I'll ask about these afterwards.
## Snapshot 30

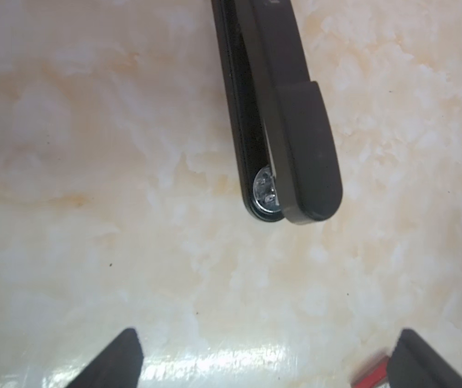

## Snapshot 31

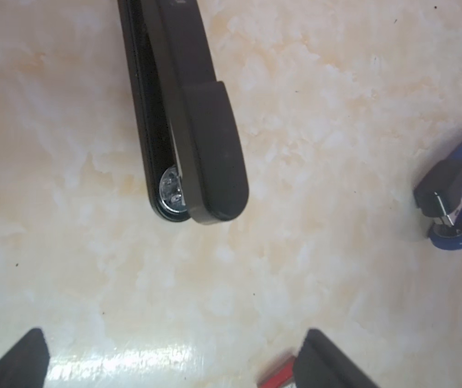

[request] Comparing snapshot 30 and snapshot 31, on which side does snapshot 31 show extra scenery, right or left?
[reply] Right.
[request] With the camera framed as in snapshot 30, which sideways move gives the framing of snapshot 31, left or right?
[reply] Right.
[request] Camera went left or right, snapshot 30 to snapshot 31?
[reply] Right.
